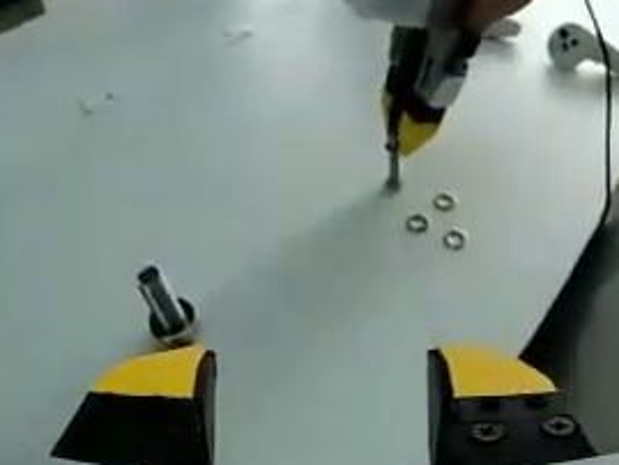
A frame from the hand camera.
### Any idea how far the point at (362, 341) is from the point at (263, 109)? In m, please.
About 0.327 metres

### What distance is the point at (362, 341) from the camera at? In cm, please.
About 33.5 centimetres

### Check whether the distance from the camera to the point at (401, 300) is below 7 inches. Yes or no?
No

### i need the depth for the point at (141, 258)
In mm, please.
About 407 millimetres

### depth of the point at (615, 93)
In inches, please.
About 20.2 inches

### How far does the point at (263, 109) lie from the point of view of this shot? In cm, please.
About 55.8 centimetres

